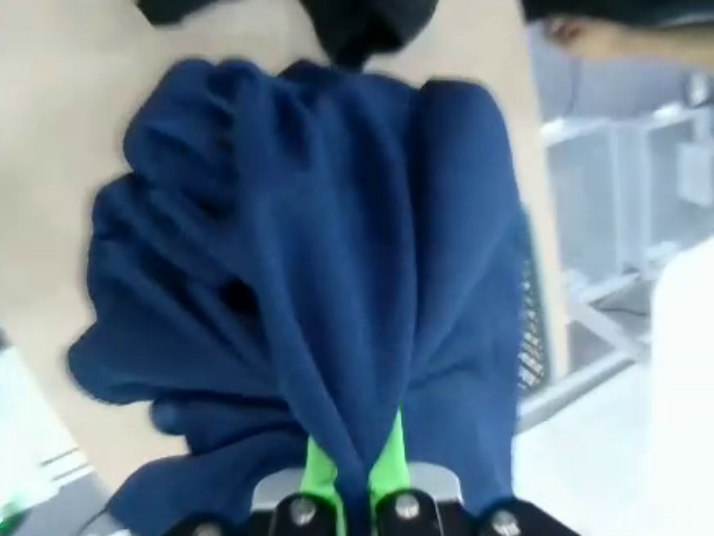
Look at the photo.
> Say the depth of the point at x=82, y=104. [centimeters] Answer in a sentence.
The point at x=82, y=104 appears at a camera distance of 47.0 cm.
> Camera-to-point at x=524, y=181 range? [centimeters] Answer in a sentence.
From the viewpoint of this photo, the point at x=524, y=181 is 64.3 cm away.
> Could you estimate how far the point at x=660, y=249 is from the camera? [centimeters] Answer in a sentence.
The estimated depth of the point at x=660, y=249 from the camera is 191.0 cm.
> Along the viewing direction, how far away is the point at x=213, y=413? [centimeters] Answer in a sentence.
The z-distance from the camera to the point at x=213, y=413 is 14.2 cm.
